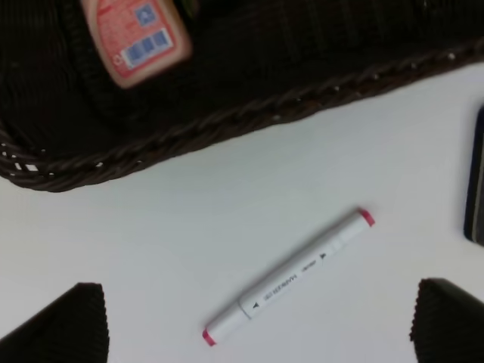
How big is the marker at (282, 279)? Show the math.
True span ≈ 14.5 cm
Endpoints: (204, 338), (370, 215)
Span in pixels = √((370 − 204)² + (338 − 215)²) = 207 px
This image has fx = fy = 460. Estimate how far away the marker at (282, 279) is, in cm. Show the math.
Depth = focal length × true span ÷ span in pixels = 460 × 14.5 ÷ 207 = 32.2 cm
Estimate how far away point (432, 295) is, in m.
0.110
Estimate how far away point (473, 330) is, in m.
0.093
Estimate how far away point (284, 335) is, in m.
0.330
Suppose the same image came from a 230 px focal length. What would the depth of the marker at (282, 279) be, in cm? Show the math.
Depth = focal length × true span ÷ span in pixels = 230 × 14.5 ÷ 207 = 16.1 cm
